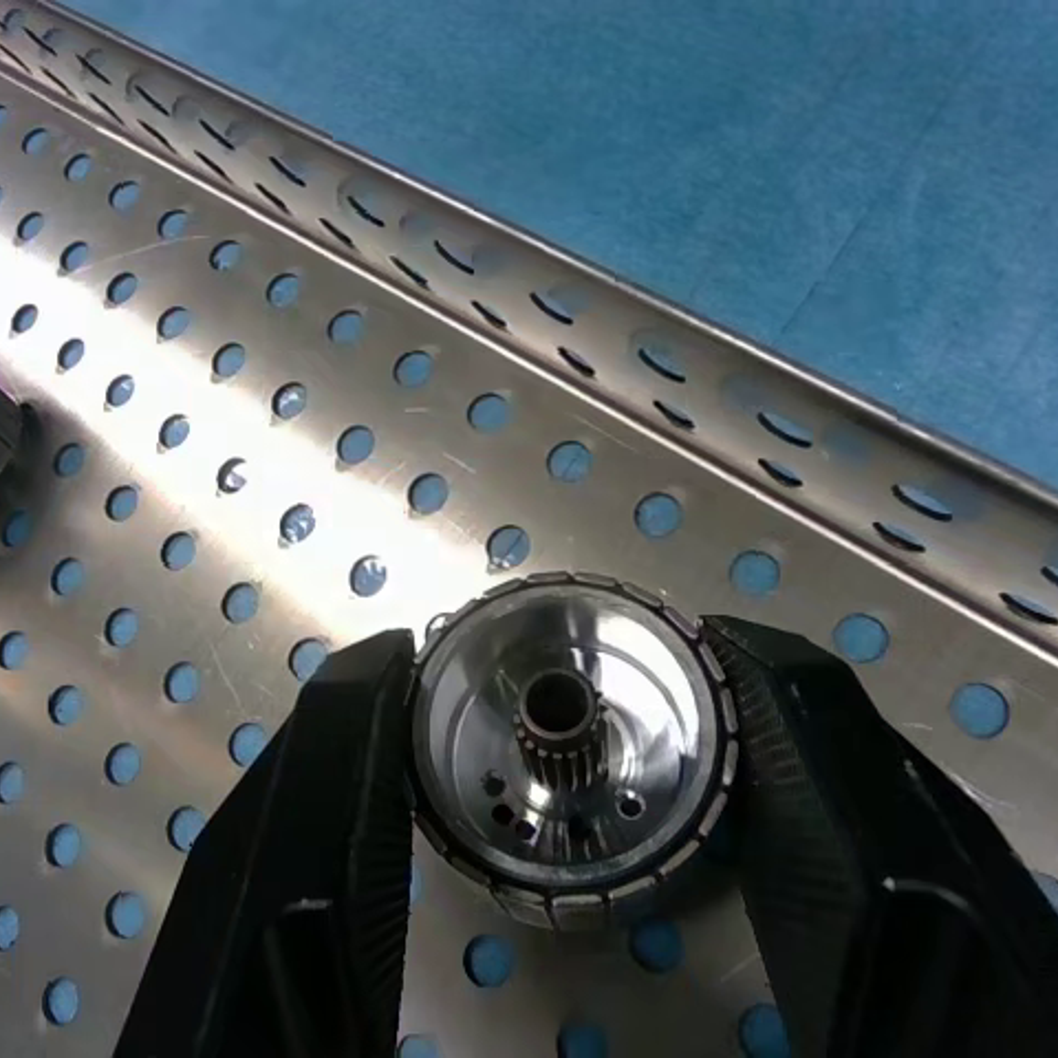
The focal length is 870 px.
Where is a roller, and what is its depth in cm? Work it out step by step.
Position in the image: (574, 750)
Edge pixels: (575, 576), (575, 915)
Apparent size = 915 - 576 = 339 px
True size ≈ 3.7 cm
Depth = focal length × true size / apparent size = 870 × 3.7 / 339 = 9.5 cm
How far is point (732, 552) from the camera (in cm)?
12.6
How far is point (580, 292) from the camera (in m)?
0.14
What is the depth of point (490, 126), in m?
0.17
